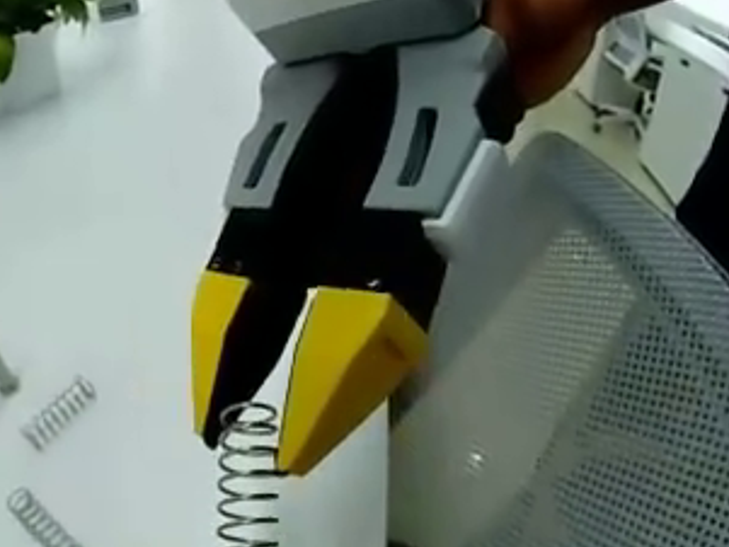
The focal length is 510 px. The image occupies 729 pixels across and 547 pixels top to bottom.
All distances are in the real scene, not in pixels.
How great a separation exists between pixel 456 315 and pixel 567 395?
8.7 cm

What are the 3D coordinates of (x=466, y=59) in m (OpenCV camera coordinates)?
(0.031, -0.060, 0.135)

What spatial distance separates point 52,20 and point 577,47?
0.73 metres

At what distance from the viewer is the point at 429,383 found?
1.043 ft

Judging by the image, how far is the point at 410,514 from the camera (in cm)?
28.7

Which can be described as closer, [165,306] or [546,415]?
[546,415]

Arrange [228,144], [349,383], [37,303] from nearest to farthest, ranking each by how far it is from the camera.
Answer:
[349,383] < [37,303] < [228,144]

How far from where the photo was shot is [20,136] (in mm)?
554

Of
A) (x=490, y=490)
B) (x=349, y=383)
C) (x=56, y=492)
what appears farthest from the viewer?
(x=490, y=490)

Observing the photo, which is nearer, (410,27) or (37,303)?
(410,27)

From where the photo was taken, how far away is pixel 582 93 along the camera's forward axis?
3221mm

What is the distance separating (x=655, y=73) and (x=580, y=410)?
2926 mm

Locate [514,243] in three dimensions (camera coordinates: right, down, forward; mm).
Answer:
(81, -17, 267)

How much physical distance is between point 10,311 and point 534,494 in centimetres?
37.2

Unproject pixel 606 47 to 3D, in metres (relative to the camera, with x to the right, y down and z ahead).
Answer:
(1.555, -1.401, 2.710)

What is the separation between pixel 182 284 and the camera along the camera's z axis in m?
0.35

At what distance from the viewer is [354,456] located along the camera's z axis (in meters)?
0.26

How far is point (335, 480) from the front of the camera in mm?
251

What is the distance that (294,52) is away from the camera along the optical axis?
16.3 cm

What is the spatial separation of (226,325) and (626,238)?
17.3 cm

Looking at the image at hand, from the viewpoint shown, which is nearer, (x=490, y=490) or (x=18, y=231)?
(x=490, y=490)

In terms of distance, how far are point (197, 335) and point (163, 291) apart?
22.9 cm

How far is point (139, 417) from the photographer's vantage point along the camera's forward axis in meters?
0.26
